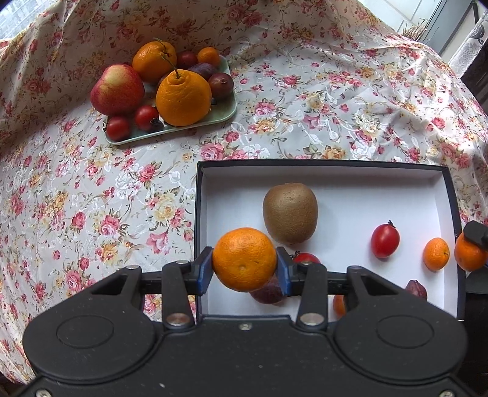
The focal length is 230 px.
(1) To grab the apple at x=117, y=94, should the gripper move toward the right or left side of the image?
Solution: left
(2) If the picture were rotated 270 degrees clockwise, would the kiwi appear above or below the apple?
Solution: above
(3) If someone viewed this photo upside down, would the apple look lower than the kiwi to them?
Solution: yes
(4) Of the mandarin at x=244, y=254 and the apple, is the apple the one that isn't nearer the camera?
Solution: yes
